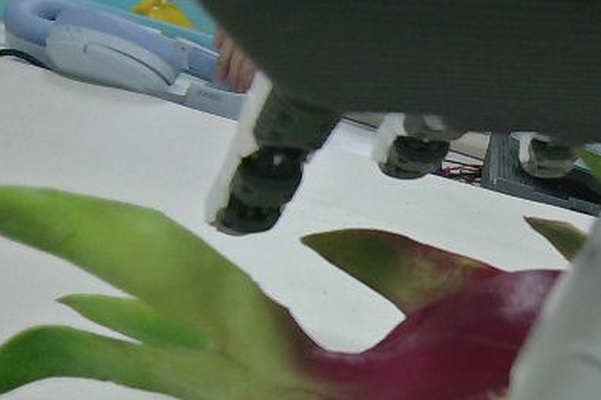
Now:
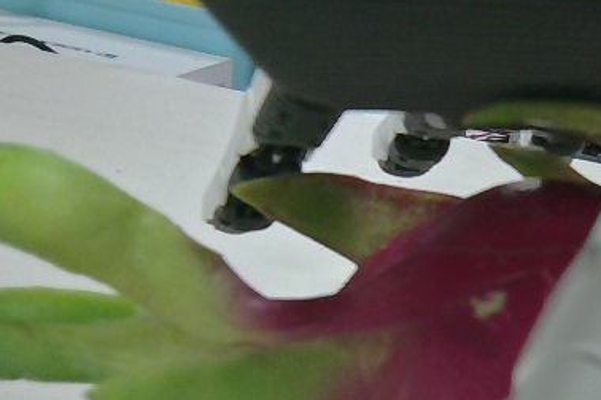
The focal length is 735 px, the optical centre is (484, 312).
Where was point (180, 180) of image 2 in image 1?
[185, 214]
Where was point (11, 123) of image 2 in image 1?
[15, 145]
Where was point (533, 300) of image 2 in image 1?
out of view
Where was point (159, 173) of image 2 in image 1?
[164, 206]
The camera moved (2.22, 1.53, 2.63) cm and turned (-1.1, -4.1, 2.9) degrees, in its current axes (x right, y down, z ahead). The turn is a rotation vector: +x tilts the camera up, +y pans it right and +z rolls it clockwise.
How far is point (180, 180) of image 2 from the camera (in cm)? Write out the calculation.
Match in image 1: (185, 214)
Lens distortion: small
Corrected for the turn = (185, 214) rotated by (1.1, 4.1, -2.9) degrees = (239, 216)
Parallax in x = 239 − 180 = 59 px
Pixels from centre = 239 − 484 = -245 px
Depth = (focal length × move right − pixels from centre × move ahead) / parallax = (735 × 2.22 − (-245) × 2.63) / 59 = (1631.7 − (-644.35)) / 59 = 2276.05 / 59 = 38.6 cm
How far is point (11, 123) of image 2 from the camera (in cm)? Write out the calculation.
Match in image 1: (15, 145)
Lens distortion: small
Corrected for the turn = (15, 145) rotated by (1.1, 4.1, -2.9) degrees = (76, 159)
Parallax in x = 76 − 11 = 65 px
Pixels from centre = 76 − 484 = -408 px
Depth = (focal length × move right − pixels from centre × move ahead) / parallax = (735 × 2.22 − (-408) × 2.63) / 65 = (1631.7 − (-1073.04)) / 65 = 2704.74 / 65 = 41.6 cm
